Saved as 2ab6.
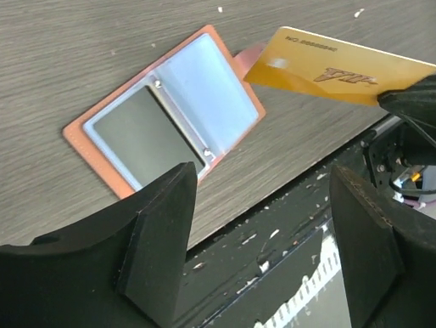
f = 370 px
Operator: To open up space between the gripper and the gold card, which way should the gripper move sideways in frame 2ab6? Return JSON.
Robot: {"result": "left"}
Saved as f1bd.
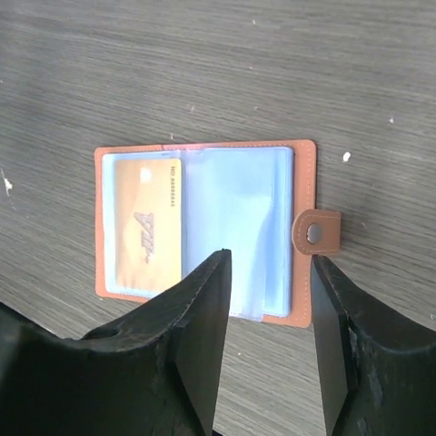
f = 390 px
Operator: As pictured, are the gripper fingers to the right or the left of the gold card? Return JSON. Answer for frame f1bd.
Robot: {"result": "right"}
